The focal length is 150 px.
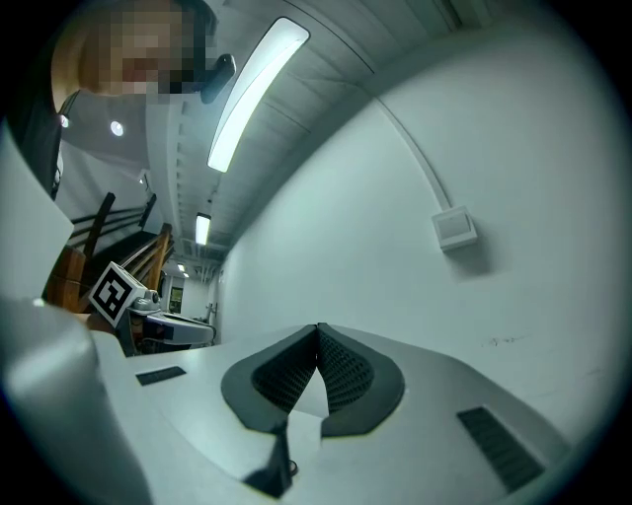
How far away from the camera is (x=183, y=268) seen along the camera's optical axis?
145.18 inches

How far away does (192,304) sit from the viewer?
379.0cm

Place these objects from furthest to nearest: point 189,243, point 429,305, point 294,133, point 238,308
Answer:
point 189,243 → point 238,308 → point 294,133 → point 429,305

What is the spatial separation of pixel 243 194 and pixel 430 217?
84.12 inches

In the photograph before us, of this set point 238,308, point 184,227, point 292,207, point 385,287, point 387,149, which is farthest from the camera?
point 184,227

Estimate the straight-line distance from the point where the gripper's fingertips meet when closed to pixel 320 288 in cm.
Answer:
51.1

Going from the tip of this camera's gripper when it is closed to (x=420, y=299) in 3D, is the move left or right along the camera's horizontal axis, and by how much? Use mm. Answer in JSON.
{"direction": "right", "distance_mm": 272}

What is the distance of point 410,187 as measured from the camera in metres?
0.395

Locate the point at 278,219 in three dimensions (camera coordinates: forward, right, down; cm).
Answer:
(111.8, -27.5, -25.4)

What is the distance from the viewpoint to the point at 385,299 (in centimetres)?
39.2

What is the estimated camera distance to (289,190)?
3.613ft

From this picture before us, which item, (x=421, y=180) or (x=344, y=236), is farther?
(x=344, y=236)

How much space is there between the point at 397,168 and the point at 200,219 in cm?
229.6

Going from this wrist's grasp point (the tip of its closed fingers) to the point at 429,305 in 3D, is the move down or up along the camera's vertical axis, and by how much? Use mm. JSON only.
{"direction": "down", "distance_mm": 76}

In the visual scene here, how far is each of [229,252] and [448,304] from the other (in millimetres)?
3154

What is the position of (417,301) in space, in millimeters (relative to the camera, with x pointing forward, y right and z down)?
(324, 259, 124)

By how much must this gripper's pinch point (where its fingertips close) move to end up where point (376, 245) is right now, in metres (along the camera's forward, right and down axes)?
(0.348, 0.205, -0.076)

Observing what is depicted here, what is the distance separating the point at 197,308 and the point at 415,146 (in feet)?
18.782

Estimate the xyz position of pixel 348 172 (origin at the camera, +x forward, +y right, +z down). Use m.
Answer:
(0.632, 0.155, -0.372)

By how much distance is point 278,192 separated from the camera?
1.283 m

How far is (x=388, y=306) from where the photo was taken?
0.380m

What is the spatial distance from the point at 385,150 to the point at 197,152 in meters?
1.787

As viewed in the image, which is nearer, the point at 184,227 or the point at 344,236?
the point at 344,236

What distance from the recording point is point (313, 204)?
790mm

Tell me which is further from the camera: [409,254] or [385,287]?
[385,287]

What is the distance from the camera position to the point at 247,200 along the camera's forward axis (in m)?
2.000

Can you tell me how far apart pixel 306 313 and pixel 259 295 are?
0.612m
